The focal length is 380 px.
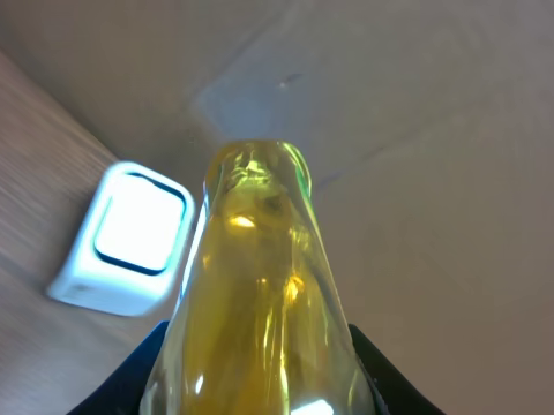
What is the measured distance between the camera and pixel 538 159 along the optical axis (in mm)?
296

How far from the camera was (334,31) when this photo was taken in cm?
28.8

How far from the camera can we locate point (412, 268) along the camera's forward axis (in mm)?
401

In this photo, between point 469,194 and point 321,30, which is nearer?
point 321,30

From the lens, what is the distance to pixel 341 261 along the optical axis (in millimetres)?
429

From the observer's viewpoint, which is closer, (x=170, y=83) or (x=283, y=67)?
(x=283, y=67)

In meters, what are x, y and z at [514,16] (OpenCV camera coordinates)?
(0.158, -0.127, 0.249)

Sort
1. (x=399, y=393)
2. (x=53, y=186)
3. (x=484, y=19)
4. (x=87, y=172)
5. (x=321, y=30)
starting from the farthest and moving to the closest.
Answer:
(x=87, y=172) > (x=53, y=186) > (x=321, y=30) > (x=484, y=19) > (x=399, y=393)

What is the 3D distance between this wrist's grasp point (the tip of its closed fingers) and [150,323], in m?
0.318

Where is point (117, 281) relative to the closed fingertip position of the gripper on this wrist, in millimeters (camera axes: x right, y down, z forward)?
(-133, 28, 217)

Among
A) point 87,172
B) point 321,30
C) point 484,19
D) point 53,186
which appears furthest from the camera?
point 87,172

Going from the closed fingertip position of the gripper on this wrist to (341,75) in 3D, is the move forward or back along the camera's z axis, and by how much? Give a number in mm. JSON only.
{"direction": "forward", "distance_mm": 213}

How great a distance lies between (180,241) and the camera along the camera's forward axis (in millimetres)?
348

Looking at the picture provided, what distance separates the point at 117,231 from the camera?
31.1cm

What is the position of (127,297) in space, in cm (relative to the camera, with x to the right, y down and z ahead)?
(-13.5, 8.2, 33.4)

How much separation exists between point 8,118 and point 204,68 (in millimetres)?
199

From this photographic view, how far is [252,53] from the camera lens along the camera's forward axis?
1.051ft

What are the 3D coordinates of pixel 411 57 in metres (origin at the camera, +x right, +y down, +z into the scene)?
(0.101, -0.113, 0.281)

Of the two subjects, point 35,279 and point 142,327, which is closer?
point 35,279

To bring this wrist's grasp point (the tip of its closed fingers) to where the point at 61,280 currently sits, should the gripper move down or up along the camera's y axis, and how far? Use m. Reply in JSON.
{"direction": "down", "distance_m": 0.027}

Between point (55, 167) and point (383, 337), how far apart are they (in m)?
0.428

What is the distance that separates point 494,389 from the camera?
472mm

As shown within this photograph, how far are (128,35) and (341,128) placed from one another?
0.716 ft

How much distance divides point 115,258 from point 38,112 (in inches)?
7.61

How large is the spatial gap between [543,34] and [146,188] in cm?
32.1

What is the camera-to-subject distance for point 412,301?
431 millimetres

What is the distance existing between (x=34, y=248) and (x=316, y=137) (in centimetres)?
27.4
